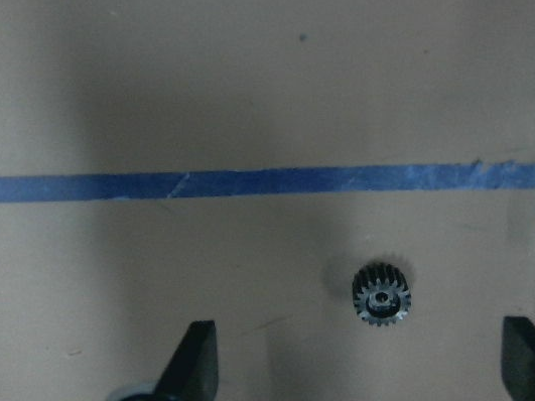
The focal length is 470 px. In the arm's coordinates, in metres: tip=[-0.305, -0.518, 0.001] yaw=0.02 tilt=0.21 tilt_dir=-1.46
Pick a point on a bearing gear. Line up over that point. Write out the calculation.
Bearing gear: pixel (381, 290)
Spot straight below the gripper: (351, 293)
Offset right in the image ≈ 0.012 m
Offset up in the image ≈ 0.002 m
Image right, in the arm's axes = (cos(yaw), sin(yaw)) = (cos(0.02), sin(0.02)) = (1.000, 0.020)
Image up, in the arm's axes = (-sin(yaw), cos(yaw)) = (-0.020, 1.000)
Move = offset right × image right + offset up × image up = 0.012 × (1.000, 0.020) + 0.002 × (-0.020, 1.000) = (0.012, 0.002) m
New position = tip + move = (-0.305, -0.518) + (0.012, 0.002) = (-0.293, -0.516) m
Distance to move = √(0.012² + 0.002²) = 0.012 m
Already lined up (within 0.02 m)? 0.012 < 0.02, so yes
